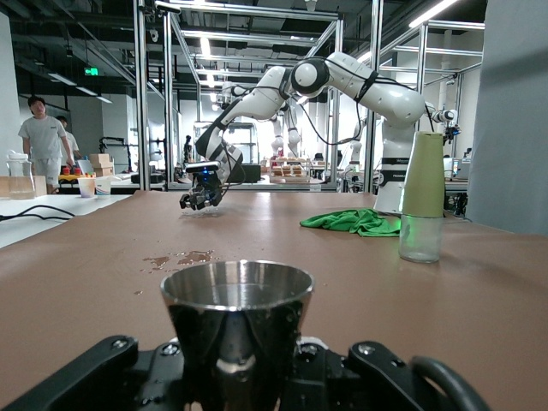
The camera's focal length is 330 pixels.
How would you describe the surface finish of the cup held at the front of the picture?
The cup has a smooth, shiny finish that shows reflections.
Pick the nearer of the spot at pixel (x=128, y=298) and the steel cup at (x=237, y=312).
I'd say the steel cup at (x=237, y=312).
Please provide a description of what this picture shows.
A gripper holds a shiny metal cup above a brown tabletop with a small spill, a crumpled cloth and a clear container with a tapered top, while a white robot arm, metal frames and people are visible beyond.
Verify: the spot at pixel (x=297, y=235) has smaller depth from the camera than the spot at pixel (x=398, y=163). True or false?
True.
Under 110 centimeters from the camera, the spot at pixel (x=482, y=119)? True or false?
False.
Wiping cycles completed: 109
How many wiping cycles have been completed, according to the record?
According to the record, 109 wiping cycles have been completed.
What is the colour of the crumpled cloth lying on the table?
Bright green
